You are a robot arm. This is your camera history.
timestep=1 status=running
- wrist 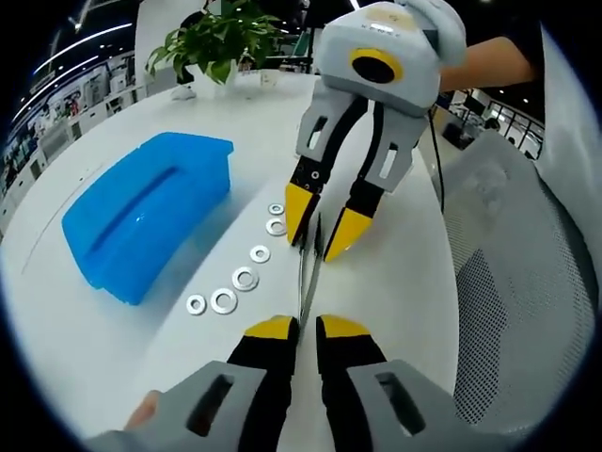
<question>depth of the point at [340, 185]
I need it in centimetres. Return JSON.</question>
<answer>{"estimate_cm": 23.1}</answer>
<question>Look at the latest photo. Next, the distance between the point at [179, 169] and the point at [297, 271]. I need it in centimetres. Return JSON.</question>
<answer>{"estimate_cm": 19.4}</answer>
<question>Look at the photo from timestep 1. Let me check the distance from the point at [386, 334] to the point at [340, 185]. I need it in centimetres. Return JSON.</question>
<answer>{"estimate_cm": 16.9}</answer>
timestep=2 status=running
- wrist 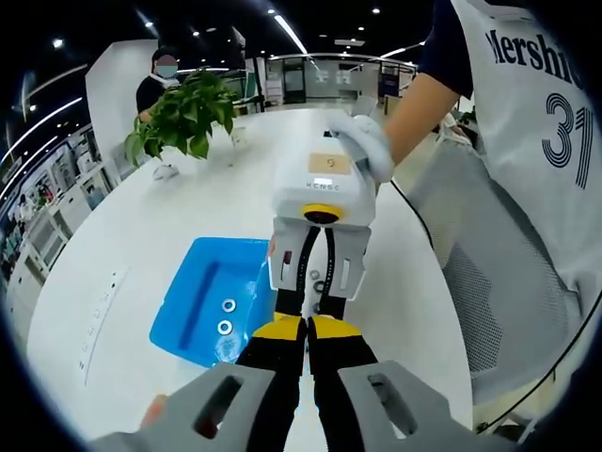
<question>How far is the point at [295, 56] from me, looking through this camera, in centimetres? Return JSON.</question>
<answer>{"estimate_cm": 442.1}</answer>
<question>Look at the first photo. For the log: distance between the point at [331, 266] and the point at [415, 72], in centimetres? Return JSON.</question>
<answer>{"estimate_cm": 14.4}</answer>
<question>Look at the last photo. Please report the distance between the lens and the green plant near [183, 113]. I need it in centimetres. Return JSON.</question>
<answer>{"estimate_cm": 37.3}</answer>
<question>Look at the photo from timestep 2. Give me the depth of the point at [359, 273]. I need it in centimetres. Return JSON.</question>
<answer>{"estimate_cm": 15.9}</answer>
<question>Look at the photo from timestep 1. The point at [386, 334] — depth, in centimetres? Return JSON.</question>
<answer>{"estimate_cm": 12.0}</answer>
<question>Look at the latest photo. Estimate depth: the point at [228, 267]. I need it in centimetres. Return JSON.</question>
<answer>{"estimate_cm": 28.1}</answer>
